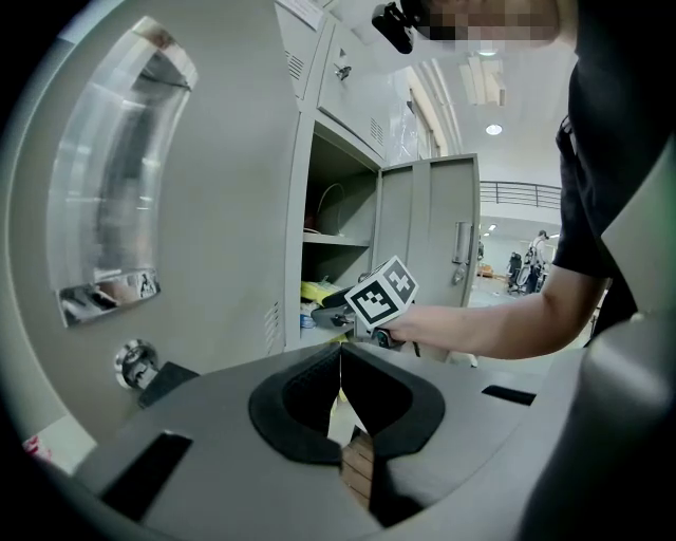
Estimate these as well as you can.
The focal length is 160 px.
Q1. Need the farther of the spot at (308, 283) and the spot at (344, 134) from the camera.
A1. the spot at (308, 283)

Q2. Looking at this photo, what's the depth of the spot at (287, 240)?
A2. about 0.242 metres

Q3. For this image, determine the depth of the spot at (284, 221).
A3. about 0.233 metres

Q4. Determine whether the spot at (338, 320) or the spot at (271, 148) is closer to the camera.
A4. the spot at (271, 148)

